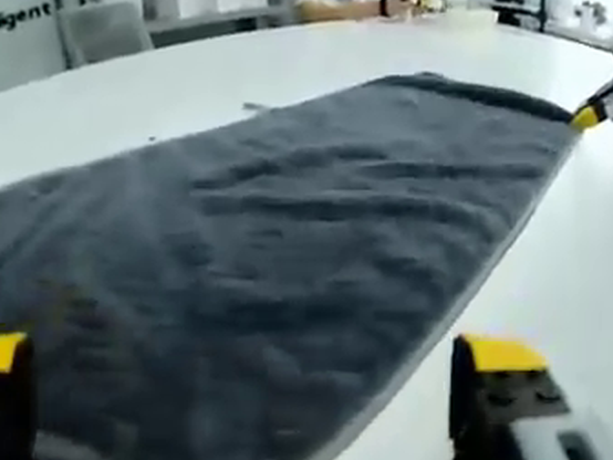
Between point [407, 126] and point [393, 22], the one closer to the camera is point [407, 126].
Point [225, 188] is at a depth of 30.4cm.
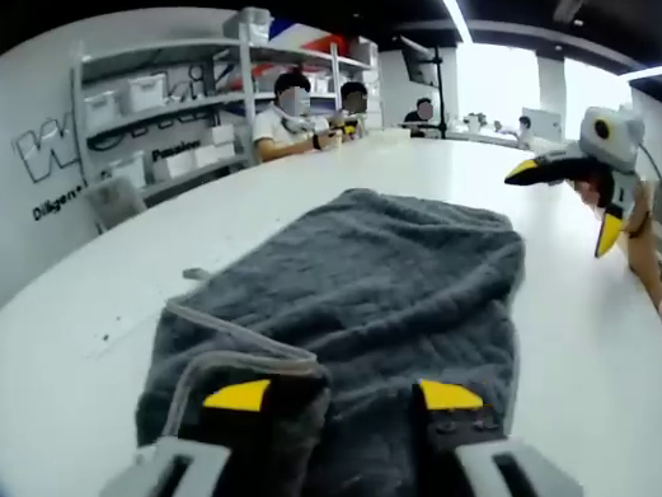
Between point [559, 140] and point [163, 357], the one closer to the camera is point [163, 357].
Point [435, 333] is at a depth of 18.2cm.
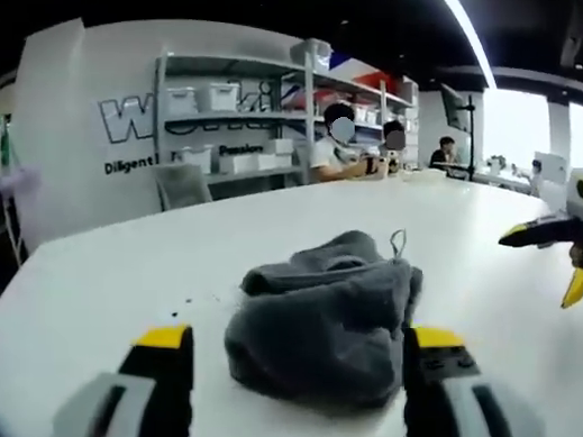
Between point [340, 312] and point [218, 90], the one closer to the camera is point [340, 312].
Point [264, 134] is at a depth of 277.5cm.
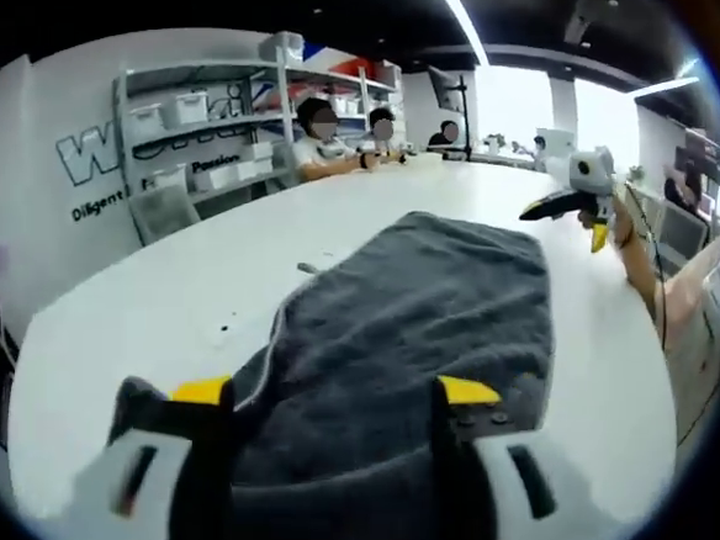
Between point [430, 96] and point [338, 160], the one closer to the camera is point [338, 160].
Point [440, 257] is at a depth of 39.8cm.
